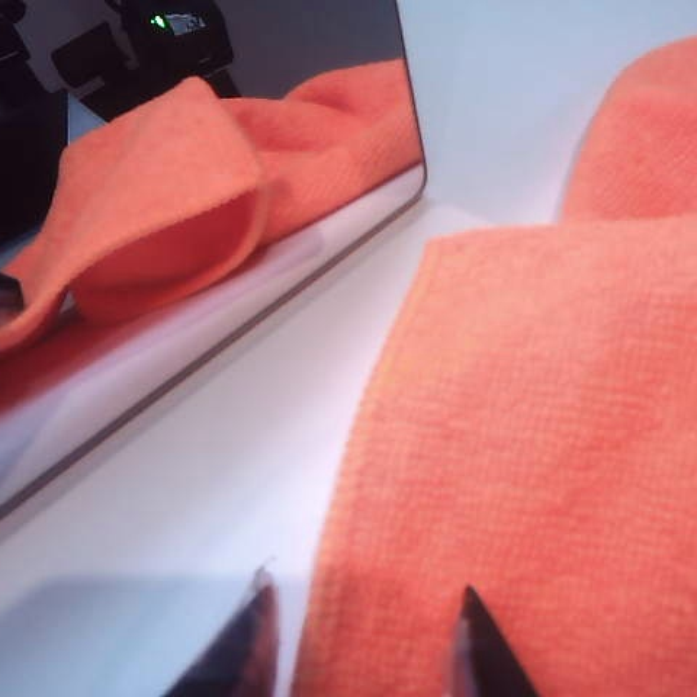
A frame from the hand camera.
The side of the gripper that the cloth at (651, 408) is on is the right.
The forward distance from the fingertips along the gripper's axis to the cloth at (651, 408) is 2.4 cm.
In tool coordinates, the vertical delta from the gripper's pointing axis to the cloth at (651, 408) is 2.0 cm up.
